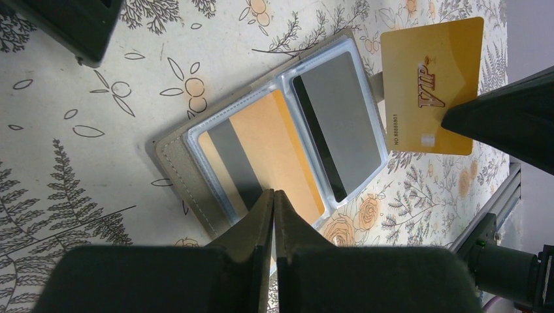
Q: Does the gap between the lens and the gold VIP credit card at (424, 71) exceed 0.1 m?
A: yes
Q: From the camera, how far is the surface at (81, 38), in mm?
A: Estimated at 74 mm.
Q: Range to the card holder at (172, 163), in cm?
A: The card holder at (172, 163) sits about 12.1 cm away.
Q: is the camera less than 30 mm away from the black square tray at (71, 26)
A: no
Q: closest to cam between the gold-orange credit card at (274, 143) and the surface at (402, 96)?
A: The gold-orange credit card at (274, 143), I think.
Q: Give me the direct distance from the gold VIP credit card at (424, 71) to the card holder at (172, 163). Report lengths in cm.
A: roughly 15.7 cm
